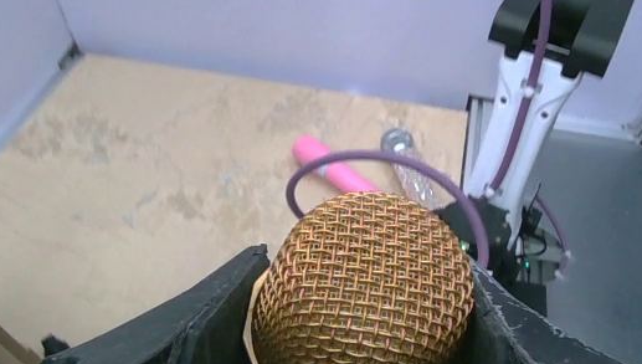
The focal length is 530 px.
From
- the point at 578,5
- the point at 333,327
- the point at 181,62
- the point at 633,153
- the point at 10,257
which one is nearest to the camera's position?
the point at 333,327

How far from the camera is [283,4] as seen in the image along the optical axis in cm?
86.6

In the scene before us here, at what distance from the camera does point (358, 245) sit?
10.4cm

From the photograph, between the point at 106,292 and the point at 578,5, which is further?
the point at 106,292

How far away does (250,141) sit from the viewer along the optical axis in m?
0.871

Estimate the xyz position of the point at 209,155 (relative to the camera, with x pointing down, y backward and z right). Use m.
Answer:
(-0.041, -0.856, -0.170)

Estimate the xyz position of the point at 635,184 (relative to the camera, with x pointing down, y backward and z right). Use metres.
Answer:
(0.004, -0.768, 0.485)

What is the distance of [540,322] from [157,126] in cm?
87.4

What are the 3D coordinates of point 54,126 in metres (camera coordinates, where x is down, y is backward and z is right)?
(-0.090, -0.910, -0.424)

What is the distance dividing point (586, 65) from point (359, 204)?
1.061ft

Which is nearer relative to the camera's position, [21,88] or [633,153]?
[633,153]

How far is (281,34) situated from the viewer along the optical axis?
0.911 meters

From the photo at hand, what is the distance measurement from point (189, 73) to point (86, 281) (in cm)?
41.5

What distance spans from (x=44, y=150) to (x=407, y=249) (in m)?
0.889

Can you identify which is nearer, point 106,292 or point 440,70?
point 106,292

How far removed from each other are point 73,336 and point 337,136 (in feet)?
1.492

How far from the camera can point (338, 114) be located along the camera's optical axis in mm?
902

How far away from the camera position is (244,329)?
0.108m

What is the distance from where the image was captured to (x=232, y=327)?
4.07 inches

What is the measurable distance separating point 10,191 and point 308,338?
0.863 m

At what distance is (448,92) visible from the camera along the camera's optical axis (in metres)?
0.910

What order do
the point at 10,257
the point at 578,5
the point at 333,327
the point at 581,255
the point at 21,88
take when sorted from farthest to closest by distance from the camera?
the point at 21,88 > the point at 10,257 > the point at 581,255 > the point at 578,5 > the point at 333,327

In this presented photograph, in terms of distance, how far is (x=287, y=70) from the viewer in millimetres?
968
